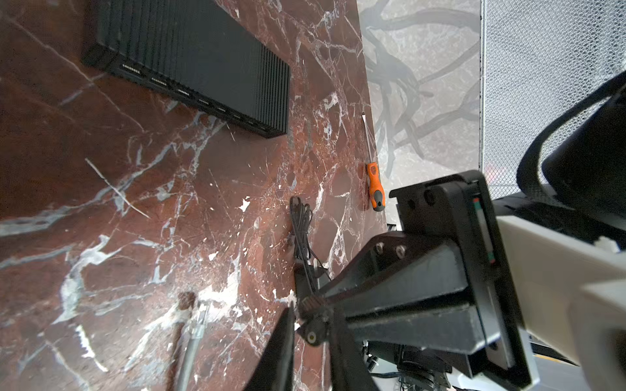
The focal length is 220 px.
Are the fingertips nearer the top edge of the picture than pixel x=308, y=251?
No.
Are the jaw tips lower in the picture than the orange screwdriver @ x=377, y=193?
Yes.
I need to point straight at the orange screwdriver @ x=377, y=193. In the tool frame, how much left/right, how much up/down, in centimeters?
Shift 14.4 centimeters right and 11.8 centimeters down.
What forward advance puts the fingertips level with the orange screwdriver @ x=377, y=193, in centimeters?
The orange screwdriver @ x=377, y=193: 35.5 centimeters.
